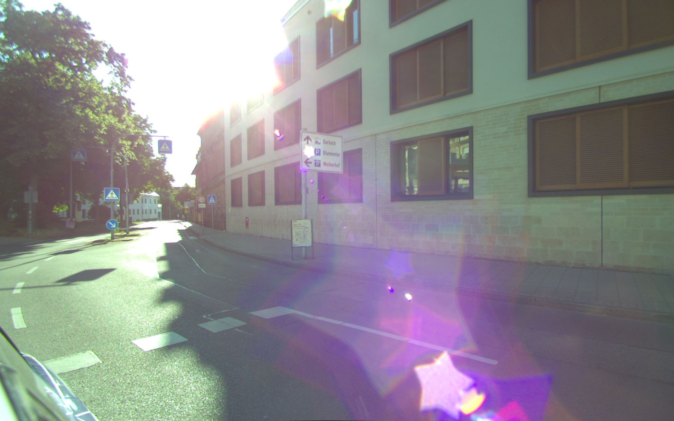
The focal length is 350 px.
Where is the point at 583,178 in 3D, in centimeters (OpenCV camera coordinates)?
(600, -71, 832)

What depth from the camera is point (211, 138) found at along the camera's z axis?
37514 mm

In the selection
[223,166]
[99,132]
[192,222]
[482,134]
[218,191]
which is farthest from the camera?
[192,222]

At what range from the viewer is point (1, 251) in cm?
1638

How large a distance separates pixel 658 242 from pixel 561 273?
6.14 ft

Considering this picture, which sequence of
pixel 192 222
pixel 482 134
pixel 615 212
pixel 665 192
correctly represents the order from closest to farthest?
pixel 665 192
pixel 615 212
pixel 482 134
pixel 192 222

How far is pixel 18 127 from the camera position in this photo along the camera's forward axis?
21.7m

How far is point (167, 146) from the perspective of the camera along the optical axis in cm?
2176

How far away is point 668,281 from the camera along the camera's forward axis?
22.8ft

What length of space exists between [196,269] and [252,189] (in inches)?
514

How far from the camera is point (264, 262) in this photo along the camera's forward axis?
11831mm

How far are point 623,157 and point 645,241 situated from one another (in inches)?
72.5

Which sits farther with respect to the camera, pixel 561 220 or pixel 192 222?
pixel 192 222

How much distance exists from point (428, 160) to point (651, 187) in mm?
5487

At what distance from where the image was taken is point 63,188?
34.7 metres

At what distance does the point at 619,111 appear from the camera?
788 centimetres

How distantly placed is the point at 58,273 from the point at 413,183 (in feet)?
38.8

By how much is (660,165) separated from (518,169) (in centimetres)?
274

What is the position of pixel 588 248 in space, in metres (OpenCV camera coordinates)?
(6.00, 0.90, 8.20)

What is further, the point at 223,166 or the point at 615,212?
the point at 223,166

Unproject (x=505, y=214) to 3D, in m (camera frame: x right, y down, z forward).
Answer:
(4.70, 0.13, 9.49)

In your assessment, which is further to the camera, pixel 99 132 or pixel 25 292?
pixel 99 132

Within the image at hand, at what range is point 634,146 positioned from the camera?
7.78 meters
